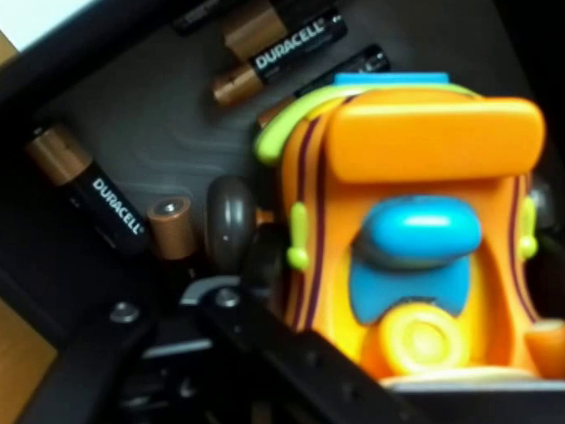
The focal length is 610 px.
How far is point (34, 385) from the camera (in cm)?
23.5
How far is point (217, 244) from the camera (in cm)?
16.6
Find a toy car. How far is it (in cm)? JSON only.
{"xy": [405, 154], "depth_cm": 13.1}
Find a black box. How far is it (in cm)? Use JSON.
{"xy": [500, 6], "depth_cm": 18.6}
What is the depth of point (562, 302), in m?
0.155
